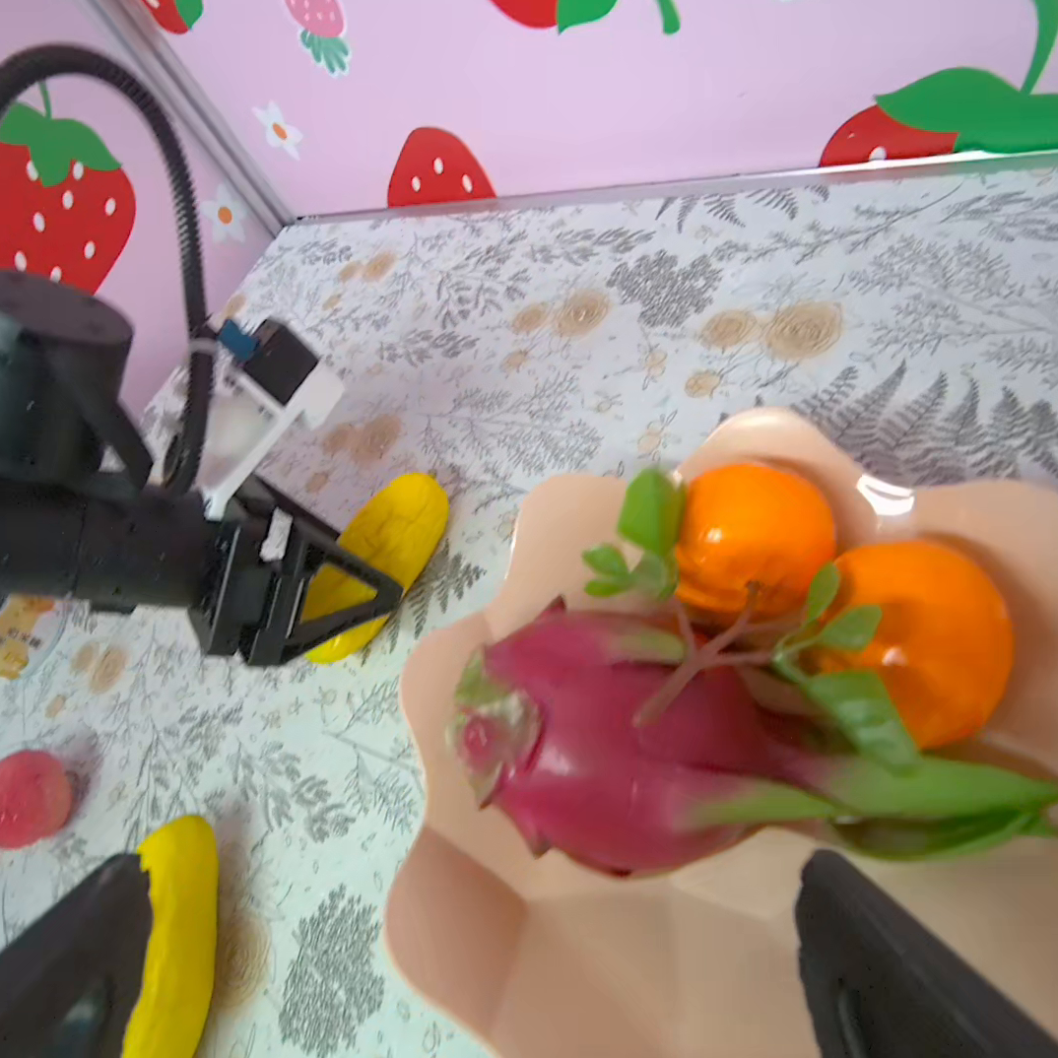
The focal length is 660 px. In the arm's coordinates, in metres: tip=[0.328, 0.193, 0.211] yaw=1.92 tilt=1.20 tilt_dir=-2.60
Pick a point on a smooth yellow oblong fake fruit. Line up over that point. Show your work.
Smooth yellow oblong fake fruit: pixel (395, 534)
Spot straight below the gripper: (708, 1007)
Gap right in the picture ≈ -0.122 m
Gap up in the picture ≈ 0.212 m
Picture right, in the arm's axes = (cos(yaw), sin(yaw)) = (cos(1.92), sin(1.92)) = (-0.342, 0.940)
Picture up, in the arm's axes = (-sin(yaw), cos(yaw)) = (-0.940, -0.342)
Move = gap right * picture right + gap up * picture up = -0.122 * (-0.342, 0.940) + 0.212 * (-0.940, -0.342) = (-0.158, -0.187) m
Goal = tip + move = (0.328, 0.193) + (-0.158, -0.187) = (0.170, 0.006) m
Length of the move = sqrt((-0.158)^2 + (-0.187)^2) = 0.245 m
Lined up before the move (within 0.02 m)? 0.245 >= 0.02, so no
